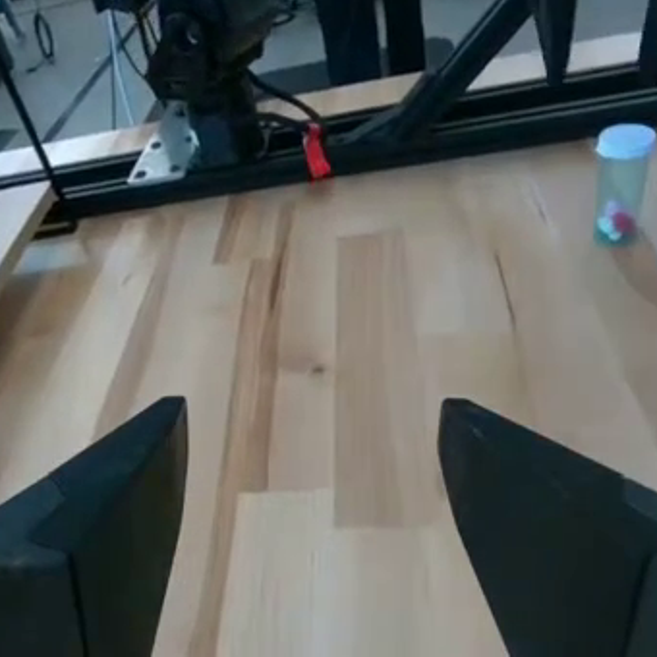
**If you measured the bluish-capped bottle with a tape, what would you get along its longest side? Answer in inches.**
2.6 inches.

